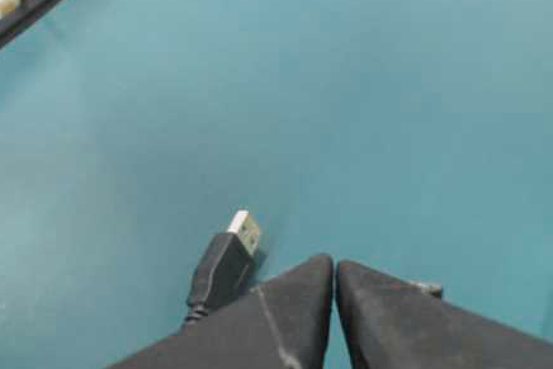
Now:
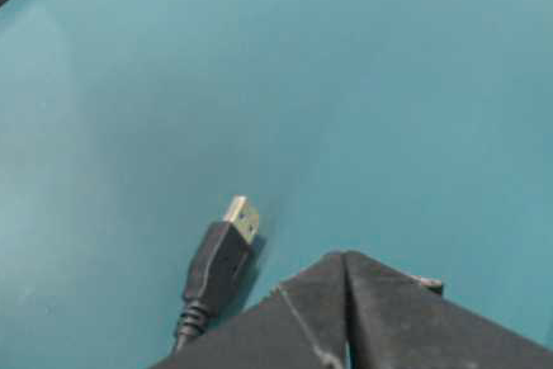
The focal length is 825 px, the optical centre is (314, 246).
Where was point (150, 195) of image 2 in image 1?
[155, 212]
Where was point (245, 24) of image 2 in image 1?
[246, 60]
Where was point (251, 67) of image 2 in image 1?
[252, 98]
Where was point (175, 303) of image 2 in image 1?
[179, 309]
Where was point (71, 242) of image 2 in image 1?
[79, 253]
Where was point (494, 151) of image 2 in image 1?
[482, 179]
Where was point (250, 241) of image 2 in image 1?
[252, 253]
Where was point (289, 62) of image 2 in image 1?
[288, 95]
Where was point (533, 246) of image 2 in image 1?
[521, 266]
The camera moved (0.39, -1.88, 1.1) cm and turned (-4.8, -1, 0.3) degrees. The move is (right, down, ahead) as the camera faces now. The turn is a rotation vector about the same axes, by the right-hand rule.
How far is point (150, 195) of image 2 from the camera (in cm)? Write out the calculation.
Same point in image 1: (155, 212)
Lens distortion: small
With the camera's turn undone = (155, 212) rotated by (4.8, 1, -0.3) degrees = (168, 143)
Disparity in y = 143 - 195 = -52 px
Pixels from centre = 143 - 246 = -103 px
Depth = (focal length * move down - pixels from centre * move ahead) / disparity = (825 * (-1.88) - (-103) * 1.1) / (-52) = (-1551 - (-113.3)) / (-52) = -1437.7 / (-52) = 27.6 cm
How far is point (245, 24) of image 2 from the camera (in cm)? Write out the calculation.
Same point in image 1: (246, 60)
Lens distortion: small
With the camera's turn undone = (246, 60) rotated by (4.8, 1, -0.3) degrees = (258, -14)
Disparity in y = -14 - 24 = -38 px
Pixels from centre = -14 - 246 = -260 px
Depth = (focal length * move down - pixels from centre * move ahead) / disparity = (825 * (-1.88) - (-260) * 1.1) / (-38) = (-1551 - (-286)) / (-38) = -1265 / (-38) = 33.3 cm
